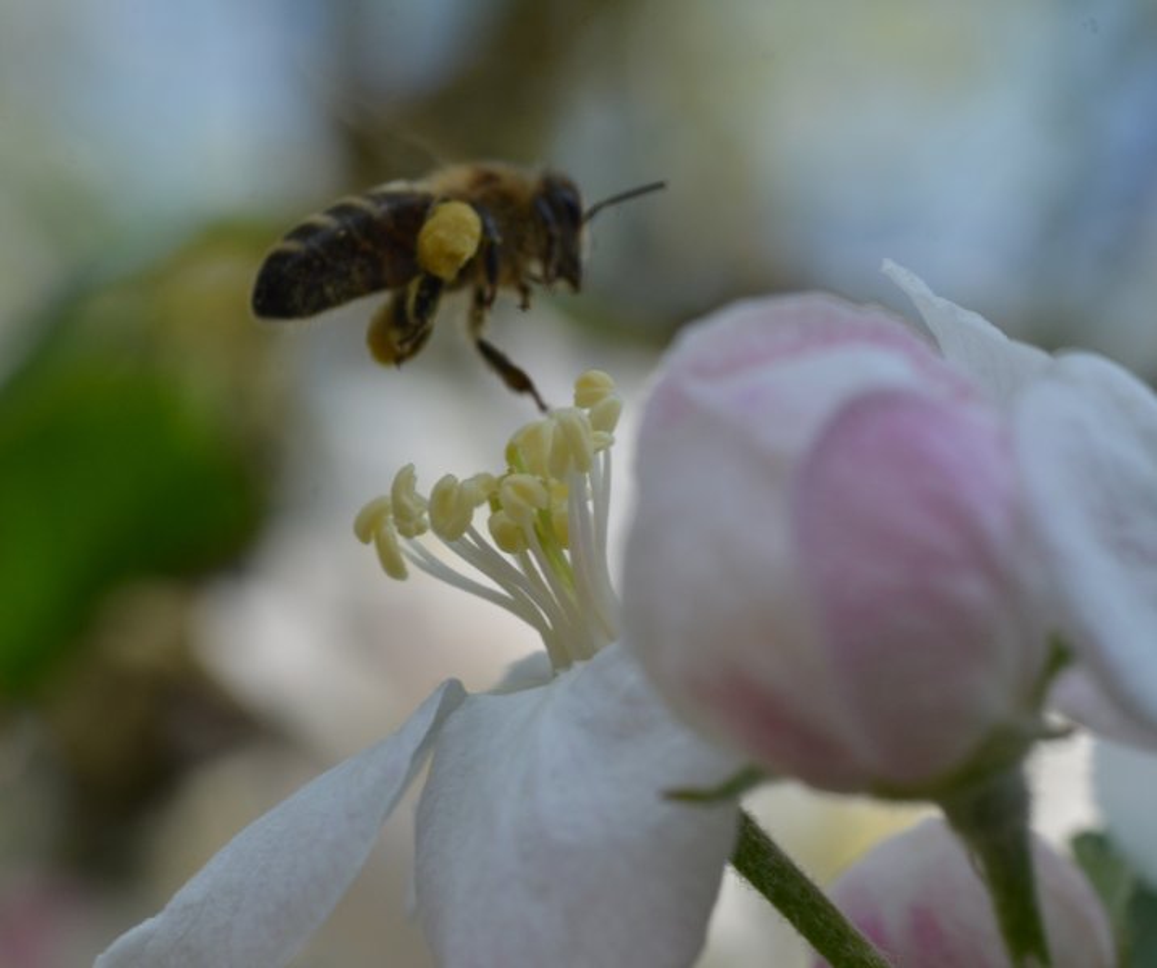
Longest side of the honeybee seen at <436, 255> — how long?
17 mm.
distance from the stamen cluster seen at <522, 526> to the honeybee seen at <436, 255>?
17 mm.
